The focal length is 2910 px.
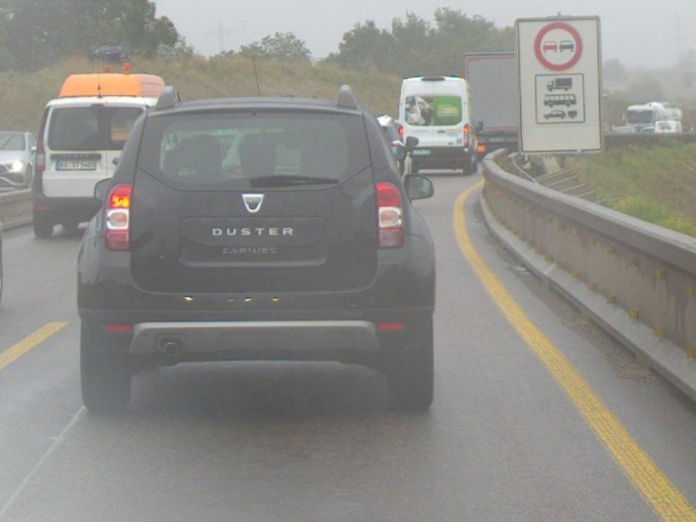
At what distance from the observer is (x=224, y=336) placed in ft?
45.9

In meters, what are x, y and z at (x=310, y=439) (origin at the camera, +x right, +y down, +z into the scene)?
(-0.18, 0.86, 14.07)

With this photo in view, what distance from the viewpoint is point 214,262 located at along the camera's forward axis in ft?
45.2

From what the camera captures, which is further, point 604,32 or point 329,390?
point 604,32

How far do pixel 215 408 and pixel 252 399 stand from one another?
19 cm

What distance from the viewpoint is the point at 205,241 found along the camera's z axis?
550 inches

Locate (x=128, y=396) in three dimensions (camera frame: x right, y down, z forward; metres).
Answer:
(-1.06, 0.65, 14.07)

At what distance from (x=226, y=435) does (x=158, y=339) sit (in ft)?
1.85

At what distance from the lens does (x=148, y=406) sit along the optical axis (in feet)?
46.2

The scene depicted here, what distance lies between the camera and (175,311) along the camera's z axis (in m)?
14.1

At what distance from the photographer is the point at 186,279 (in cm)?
1403

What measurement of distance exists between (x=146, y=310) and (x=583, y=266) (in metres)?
10.3

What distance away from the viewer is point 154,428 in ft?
46.1

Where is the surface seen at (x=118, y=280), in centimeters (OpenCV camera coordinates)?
(-111, 9, 1411)

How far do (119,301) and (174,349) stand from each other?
1.15 feet

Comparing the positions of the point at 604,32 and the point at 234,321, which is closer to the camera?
the point at 234,321

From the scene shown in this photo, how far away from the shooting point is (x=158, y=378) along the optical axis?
1408 centimetres

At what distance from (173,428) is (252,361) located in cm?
50

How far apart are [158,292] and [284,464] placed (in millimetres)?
1032

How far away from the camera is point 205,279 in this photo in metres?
14.0
